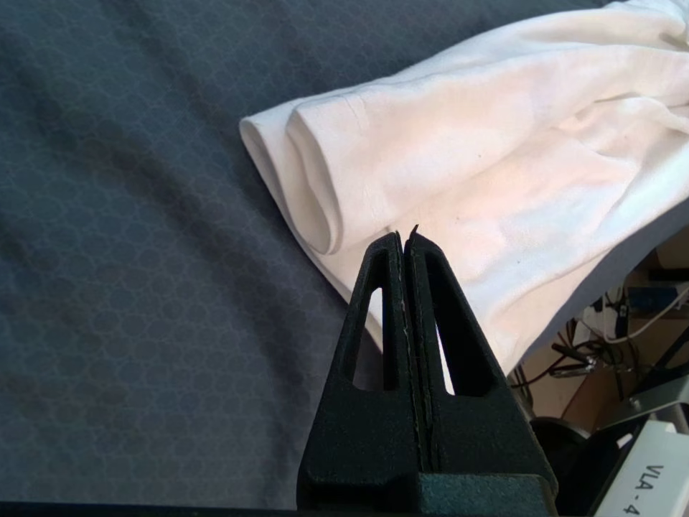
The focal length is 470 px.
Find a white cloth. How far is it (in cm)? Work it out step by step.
Location: (527, 144)
Edges: (493, 30), (581, 279)
Size in the image = √((581 - 493)² + (279 - 30)²) = 264 px
Real size ≈ 16.0 cm
Depth = focal length × real size / size in the image = 470 × 16.0 / 264 = 28.5 cm
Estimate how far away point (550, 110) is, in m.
0.259
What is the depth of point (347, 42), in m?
0.205
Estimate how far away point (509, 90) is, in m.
0.233
